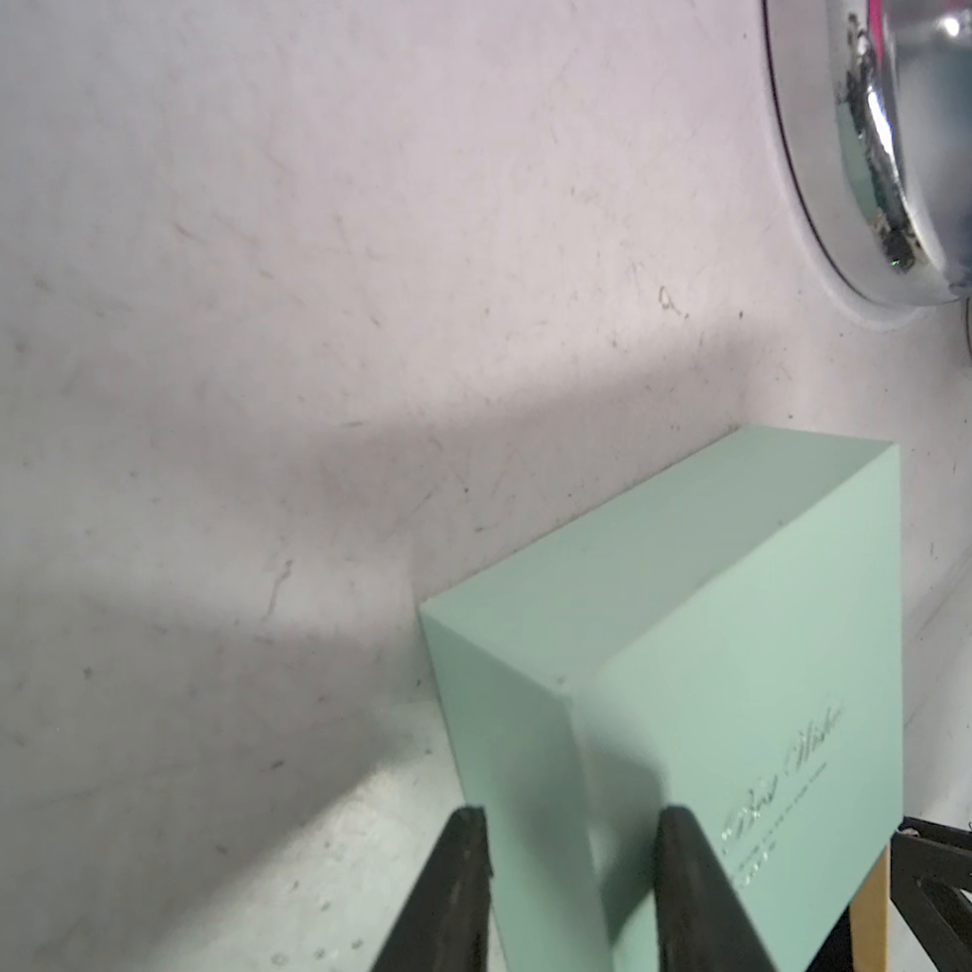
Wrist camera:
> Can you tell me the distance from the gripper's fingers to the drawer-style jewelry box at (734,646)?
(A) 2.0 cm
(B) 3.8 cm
B
